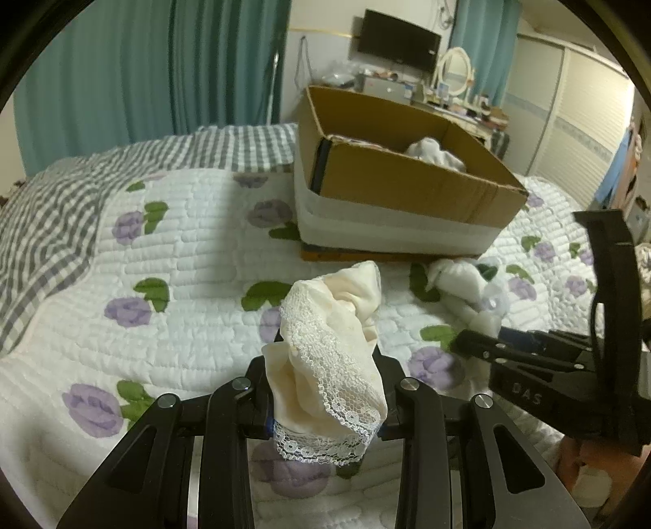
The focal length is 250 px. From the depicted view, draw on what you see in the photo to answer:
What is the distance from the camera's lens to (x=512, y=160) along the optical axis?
5.993ft

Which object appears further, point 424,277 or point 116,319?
point 424,277

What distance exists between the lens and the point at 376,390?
0.07m

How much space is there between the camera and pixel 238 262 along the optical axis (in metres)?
0.21

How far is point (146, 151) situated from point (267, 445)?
0.48 metres

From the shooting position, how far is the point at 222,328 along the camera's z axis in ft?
0.56

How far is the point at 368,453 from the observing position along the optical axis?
12.5 cm

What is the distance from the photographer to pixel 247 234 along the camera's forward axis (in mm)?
227

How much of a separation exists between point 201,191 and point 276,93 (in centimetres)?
191.4

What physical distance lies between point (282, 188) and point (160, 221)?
143 mm

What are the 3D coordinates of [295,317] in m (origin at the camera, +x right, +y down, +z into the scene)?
(-0.009, 0.014, 0.081)

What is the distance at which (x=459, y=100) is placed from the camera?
1647mm

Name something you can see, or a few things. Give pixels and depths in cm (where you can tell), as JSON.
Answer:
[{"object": "toy", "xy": [463, 285], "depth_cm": 19.5}, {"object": "white quilt", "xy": [162, 260], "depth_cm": 19.7}, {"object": "cream lace-trimmed cloth", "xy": [329, 349]}, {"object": "grey checked blanket", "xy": [53, 219]}, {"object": "box", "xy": [407, 183], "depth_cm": 15.6}]

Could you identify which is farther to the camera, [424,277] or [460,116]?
[460,116]

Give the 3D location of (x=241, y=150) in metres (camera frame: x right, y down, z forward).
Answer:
(-0.126, -0.190, 0.341)

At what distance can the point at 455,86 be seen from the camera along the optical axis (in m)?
1.60

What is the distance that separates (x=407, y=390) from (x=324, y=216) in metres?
0.13
